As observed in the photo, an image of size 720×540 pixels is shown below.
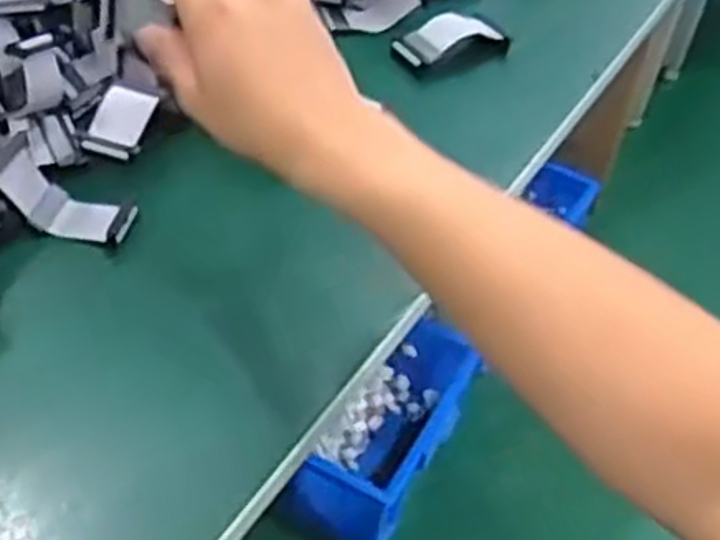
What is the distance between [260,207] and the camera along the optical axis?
0.646 metres

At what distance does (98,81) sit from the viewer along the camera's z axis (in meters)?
0.701

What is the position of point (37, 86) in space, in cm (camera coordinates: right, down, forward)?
(-20.0, -11.4, 61.6)

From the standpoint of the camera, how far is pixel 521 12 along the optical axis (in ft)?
3.029

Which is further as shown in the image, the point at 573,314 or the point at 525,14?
the point at 525,14

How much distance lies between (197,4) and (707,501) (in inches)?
12.29

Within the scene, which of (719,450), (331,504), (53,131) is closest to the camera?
(719,450)

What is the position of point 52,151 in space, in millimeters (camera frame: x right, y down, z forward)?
(-199, -77, 643)

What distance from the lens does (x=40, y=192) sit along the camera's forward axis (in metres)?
0.615

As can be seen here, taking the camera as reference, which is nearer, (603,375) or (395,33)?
(603,375)

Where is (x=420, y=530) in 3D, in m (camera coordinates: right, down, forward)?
(0.076, 0.334, 1.316)

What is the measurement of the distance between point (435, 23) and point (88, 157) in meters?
0.304

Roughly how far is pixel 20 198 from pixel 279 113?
0.216 meters

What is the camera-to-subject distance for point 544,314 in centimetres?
43.6

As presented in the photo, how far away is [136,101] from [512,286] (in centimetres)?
31.8

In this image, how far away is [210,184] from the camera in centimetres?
65.1

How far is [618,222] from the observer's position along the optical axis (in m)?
2.284

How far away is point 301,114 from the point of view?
1.534 ft

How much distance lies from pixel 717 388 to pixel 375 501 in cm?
89.8

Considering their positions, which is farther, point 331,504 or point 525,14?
point 331,504

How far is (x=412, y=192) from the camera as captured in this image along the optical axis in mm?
450

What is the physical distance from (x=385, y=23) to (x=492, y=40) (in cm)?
9.0

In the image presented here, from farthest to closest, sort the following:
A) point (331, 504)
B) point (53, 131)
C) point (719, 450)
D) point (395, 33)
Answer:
point (331, 504)
point (395, 33)
point (53, 131)
point (719, 450)
